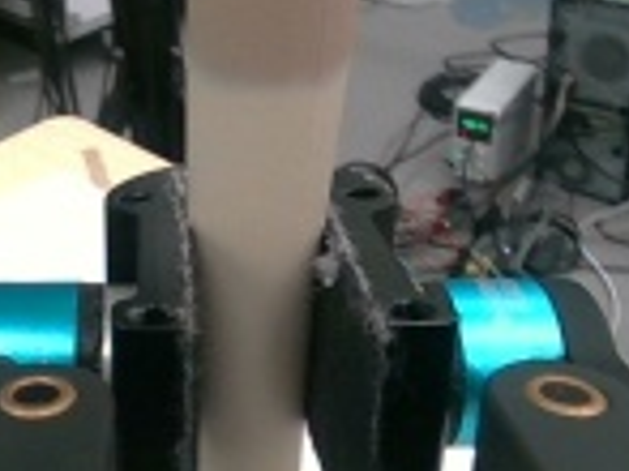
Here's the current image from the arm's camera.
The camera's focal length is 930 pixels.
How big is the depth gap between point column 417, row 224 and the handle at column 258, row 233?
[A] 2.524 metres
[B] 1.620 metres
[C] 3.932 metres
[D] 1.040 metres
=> [B]
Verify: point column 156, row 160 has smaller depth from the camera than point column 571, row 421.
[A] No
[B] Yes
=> [A]
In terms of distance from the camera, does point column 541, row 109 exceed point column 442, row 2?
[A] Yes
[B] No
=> [B]
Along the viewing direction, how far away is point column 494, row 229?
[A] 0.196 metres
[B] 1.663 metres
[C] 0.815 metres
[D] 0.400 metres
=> [B]
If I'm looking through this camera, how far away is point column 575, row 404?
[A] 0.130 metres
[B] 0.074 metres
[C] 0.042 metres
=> [B]
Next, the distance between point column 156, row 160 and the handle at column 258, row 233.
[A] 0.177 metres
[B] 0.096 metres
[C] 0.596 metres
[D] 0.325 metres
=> [C]
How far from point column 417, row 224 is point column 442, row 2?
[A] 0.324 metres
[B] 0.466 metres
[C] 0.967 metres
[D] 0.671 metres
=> [C]
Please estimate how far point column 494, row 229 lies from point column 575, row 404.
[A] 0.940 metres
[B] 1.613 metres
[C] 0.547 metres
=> [B]
